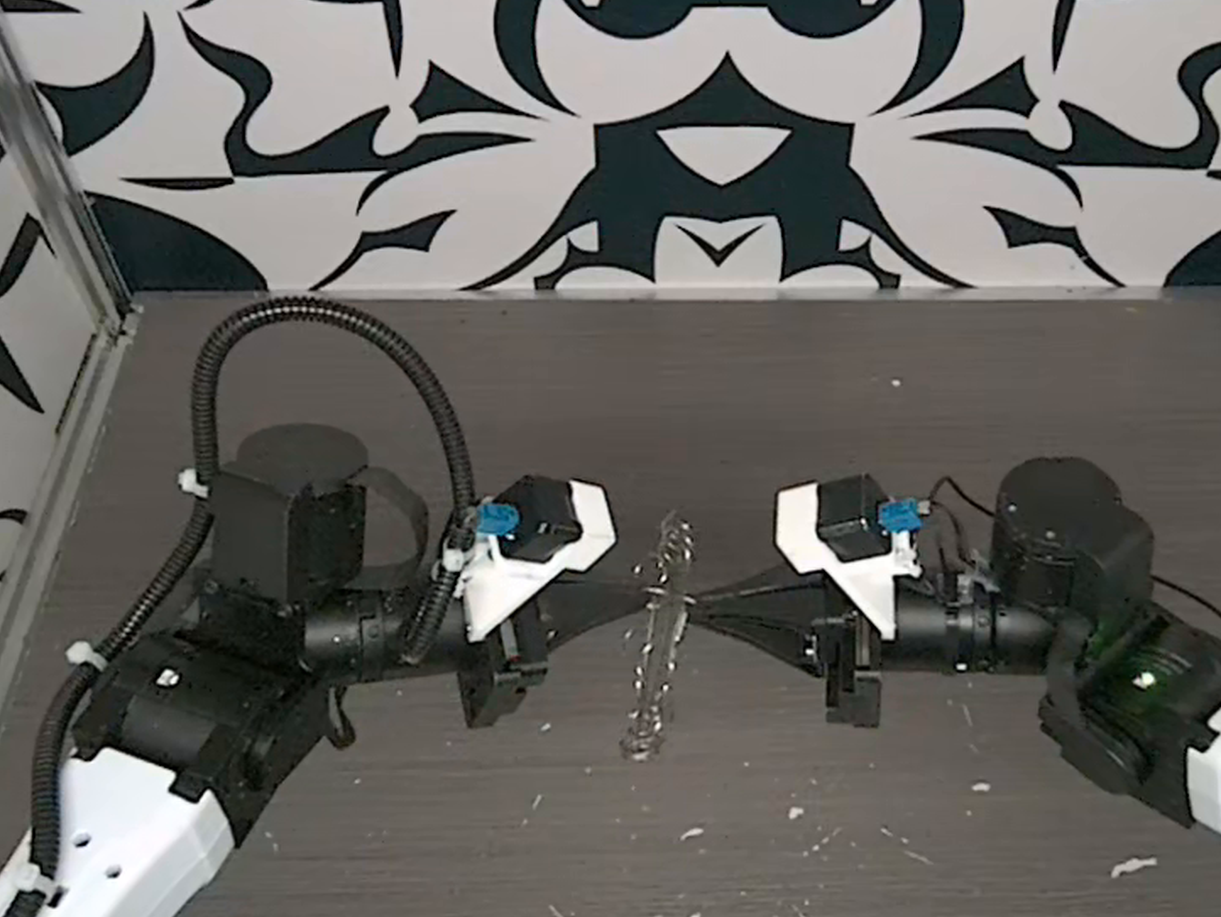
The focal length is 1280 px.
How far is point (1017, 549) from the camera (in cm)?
59.3
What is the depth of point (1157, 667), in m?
0.60
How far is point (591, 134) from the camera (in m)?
1.14
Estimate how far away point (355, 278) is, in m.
1.26
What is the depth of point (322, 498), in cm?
55.6
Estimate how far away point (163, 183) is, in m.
1.17
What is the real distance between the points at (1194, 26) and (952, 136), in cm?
21.1
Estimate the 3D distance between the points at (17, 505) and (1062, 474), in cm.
91.8
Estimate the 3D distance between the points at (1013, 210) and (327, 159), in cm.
63.7
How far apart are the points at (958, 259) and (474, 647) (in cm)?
76.7
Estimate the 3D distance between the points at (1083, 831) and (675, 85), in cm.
67.2
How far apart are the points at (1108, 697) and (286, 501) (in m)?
0.38
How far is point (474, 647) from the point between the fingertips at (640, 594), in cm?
10.4
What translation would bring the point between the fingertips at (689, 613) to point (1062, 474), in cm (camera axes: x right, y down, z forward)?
17.3, -7.7, -8.2
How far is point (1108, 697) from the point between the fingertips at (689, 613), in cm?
21.3
